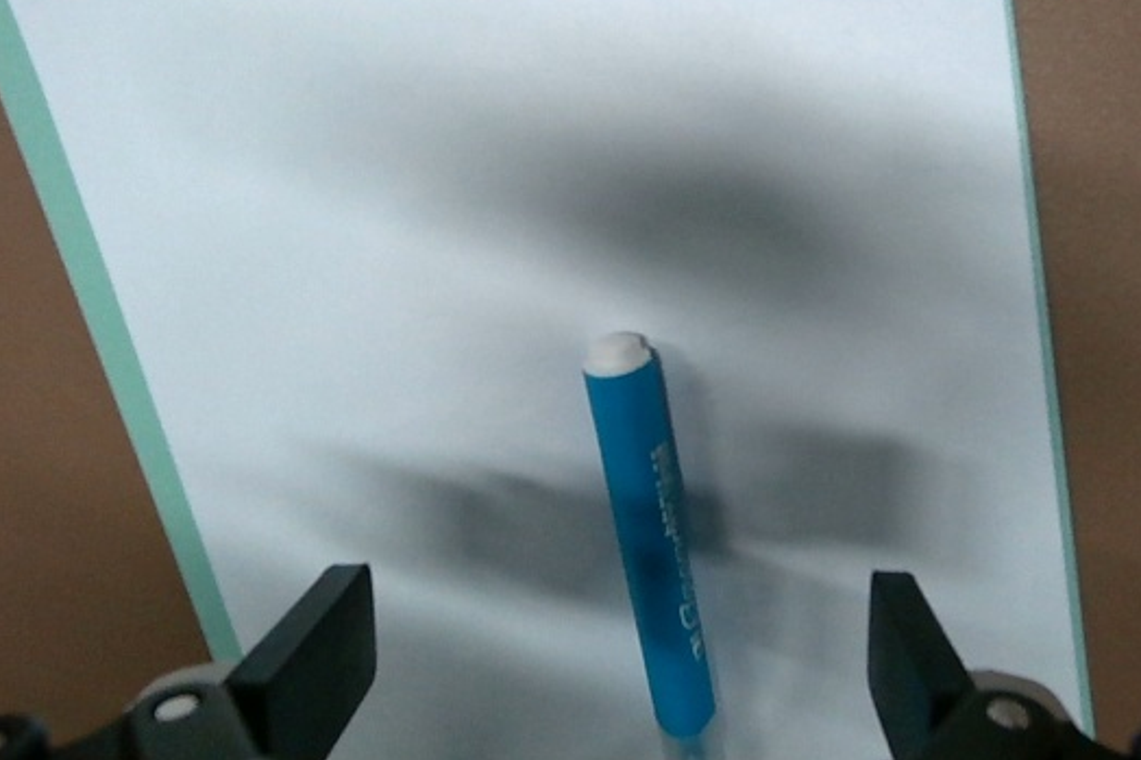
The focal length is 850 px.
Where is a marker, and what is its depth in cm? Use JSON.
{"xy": [623, 377], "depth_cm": 18.2}
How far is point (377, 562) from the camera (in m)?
0.213
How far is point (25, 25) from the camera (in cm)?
18.8
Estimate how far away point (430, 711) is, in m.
0.222
